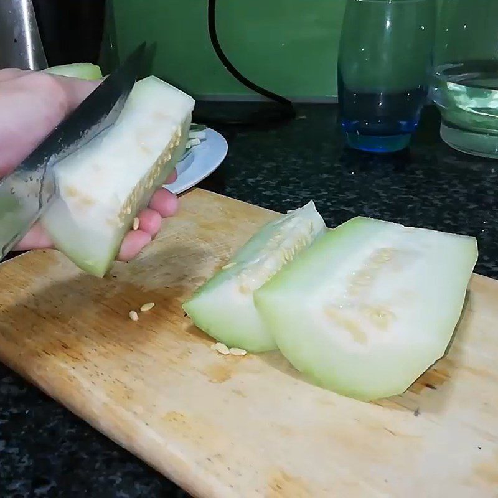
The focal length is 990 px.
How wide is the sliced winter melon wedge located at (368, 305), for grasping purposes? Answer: I'd put it at 11.8 centimetres.
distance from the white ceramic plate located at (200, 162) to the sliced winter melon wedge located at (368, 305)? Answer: ~29.8 centimetres
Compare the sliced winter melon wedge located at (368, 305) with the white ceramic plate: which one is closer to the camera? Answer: The sliced winter melon wedge sits closer.
